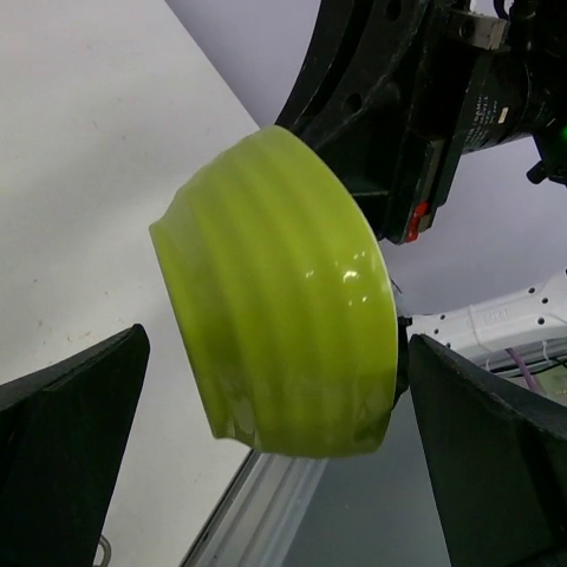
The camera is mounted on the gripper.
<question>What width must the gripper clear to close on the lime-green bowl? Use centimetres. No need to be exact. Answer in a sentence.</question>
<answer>My estimate is 6 cm.</answer>
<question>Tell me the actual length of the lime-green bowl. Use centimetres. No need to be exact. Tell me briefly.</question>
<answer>Somewhere around 10 cm.</answer>
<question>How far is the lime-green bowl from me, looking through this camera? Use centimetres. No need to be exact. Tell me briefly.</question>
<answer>11 cm.</answer>
